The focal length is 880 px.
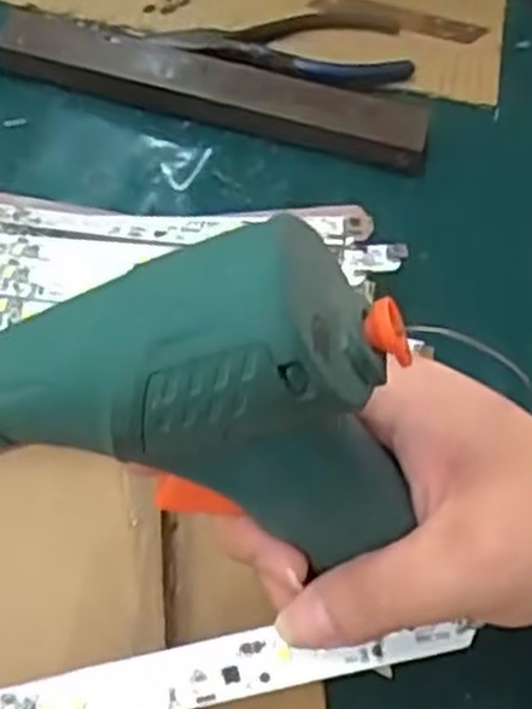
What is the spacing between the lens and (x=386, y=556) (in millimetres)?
224

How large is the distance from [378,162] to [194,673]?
0.272 m

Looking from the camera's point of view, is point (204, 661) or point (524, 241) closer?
point (204, 661)

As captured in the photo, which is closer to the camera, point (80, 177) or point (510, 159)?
point (80, 177)

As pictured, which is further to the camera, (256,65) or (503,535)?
(256,65)

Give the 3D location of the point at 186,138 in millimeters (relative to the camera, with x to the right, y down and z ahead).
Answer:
(-40, -107, 439)

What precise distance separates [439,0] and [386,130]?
4.88 inches

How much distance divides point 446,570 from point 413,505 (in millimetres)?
21

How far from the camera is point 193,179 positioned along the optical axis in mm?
407

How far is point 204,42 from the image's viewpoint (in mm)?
456

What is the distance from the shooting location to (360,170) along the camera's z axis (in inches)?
16.96

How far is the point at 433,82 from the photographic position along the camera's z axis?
466 mm

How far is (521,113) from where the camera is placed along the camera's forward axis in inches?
18.35

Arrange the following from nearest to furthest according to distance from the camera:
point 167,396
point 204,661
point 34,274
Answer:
point 167,396, point 204,661, point 34,274

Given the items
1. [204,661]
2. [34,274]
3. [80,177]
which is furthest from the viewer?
[80,177]

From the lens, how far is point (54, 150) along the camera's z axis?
1.357ft

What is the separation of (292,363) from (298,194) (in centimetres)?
26.2

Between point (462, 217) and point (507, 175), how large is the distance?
0.038 metres

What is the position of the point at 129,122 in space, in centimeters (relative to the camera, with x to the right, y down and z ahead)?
(-6.8, -11.5, 44.1)

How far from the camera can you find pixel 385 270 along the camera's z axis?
357 millimetres

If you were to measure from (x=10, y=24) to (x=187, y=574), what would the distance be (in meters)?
0.307

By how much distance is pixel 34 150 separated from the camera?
0.413 m

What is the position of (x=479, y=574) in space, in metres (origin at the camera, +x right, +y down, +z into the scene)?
(0.052, 0.054, 0.216)
